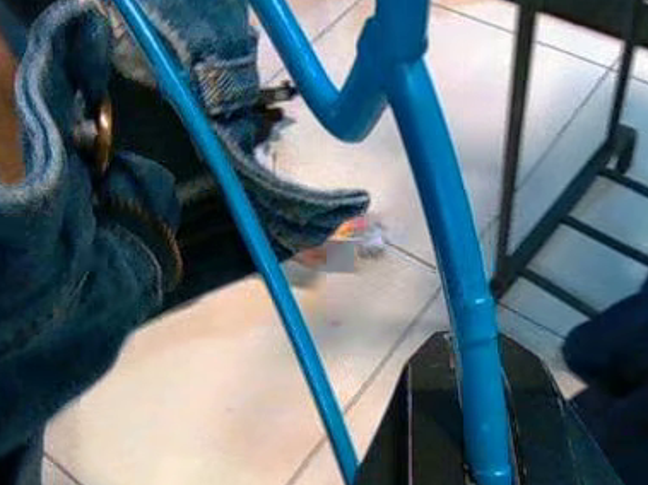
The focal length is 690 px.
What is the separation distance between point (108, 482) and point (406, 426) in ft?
3.09

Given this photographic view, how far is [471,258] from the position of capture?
2.84 inches

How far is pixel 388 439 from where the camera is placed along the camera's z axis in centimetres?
7.5

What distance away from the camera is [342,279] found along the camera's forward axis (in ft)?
3.29

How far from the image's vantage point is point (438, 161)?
0.07m

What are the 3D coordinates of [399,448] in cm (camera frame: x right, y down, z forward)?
(0.8, 2.2, 7.3)

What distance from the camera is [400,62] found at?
68 millimetres

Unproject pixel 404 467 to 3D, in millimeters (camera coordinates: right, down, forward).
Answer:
(8, 23, 71)

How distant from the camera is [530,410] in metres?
0.08

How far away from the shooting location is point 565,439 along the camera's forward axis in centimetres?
7.3

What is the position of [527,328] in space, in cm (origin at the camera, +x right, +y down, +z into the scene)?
(27.5, 11.7, 91.7)

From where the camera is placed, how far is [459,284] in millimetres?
72

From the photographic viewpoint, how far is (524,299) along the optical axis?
3.103 ft
